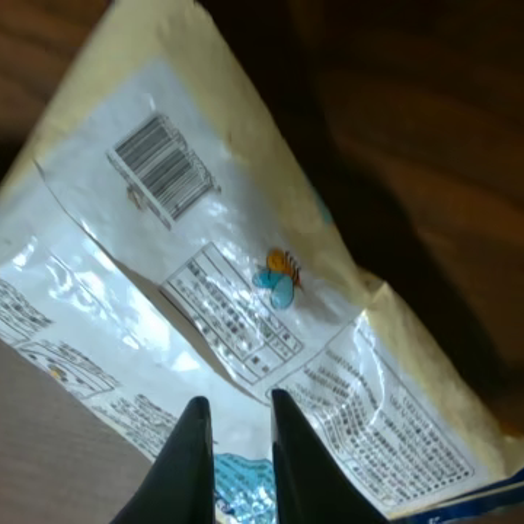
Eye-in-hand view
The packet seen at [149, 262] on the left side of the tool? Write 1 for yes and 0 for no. 1
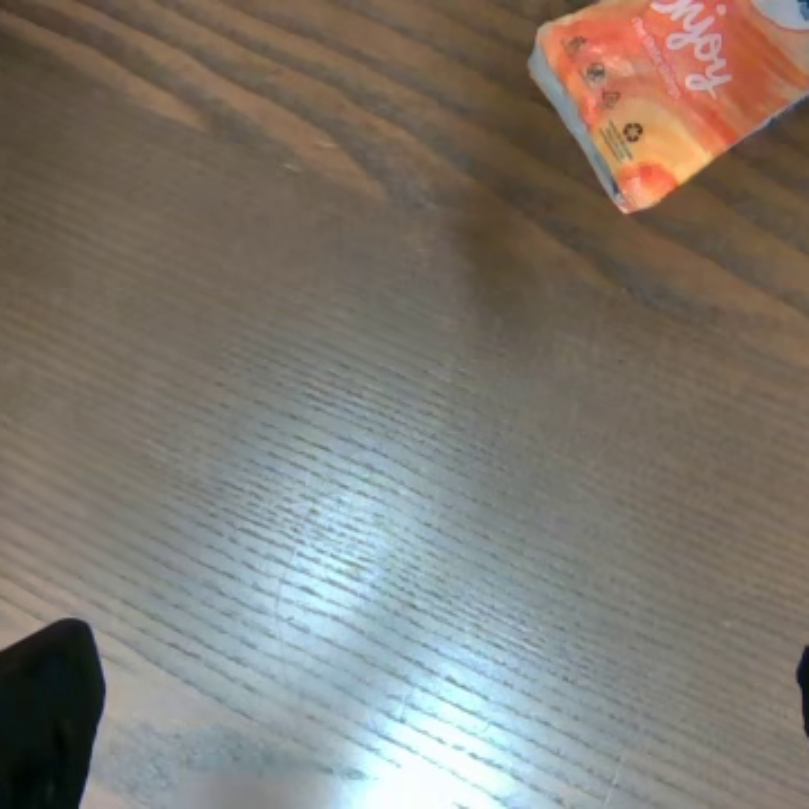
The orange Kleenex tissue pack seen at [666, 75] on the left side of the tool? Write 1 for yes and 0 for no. 0
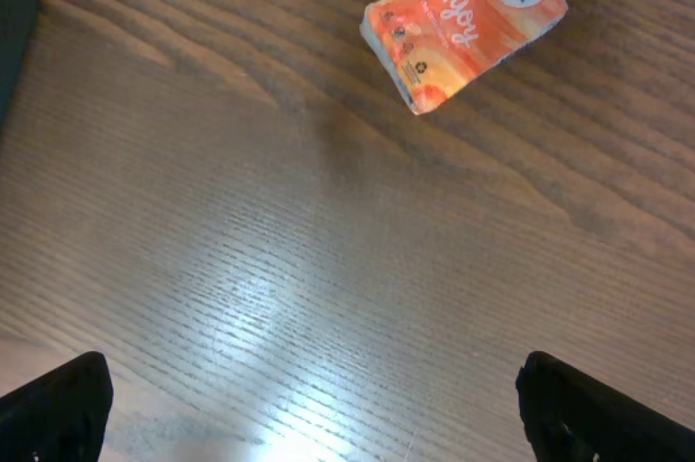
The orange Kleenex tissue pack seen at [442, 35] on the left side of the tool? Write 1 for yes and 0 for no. 0
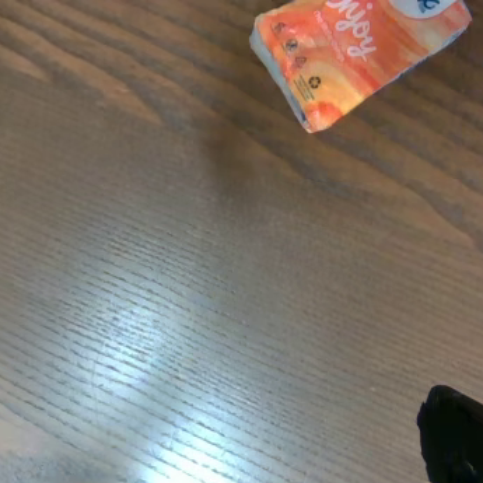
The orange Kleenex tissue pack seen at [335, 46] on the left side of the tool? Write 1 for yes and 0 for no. 0
